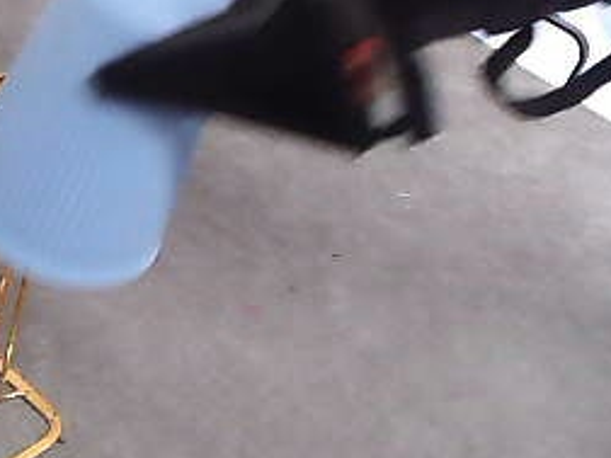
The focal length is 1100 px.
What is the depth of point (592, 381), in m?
0.70
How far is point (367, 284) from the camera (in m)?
0.71
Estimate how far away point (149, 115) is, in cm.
34.2
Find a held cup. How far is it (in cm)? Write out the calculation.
Location: (81, 122)
Edge pixels: (13, 65), (193, 154)
Size in pixels = sqrt((193 - 13)**2 + (154 - 65)**2) = 201 px
Real size ~ 6.5 cm
Distance = focal length * real size / size in pixels = 1100 * 6.5 / 201 = 35.6 cm
